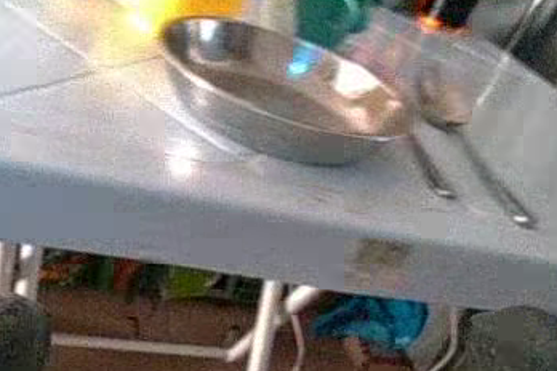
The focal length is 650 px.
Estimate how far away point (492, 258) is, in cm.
35.8
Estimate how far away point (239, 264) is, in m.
0.337
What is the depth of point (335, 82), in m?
0.449
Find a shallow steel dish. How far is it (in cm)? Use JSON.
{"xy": [284, 96], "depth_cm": 44.0}
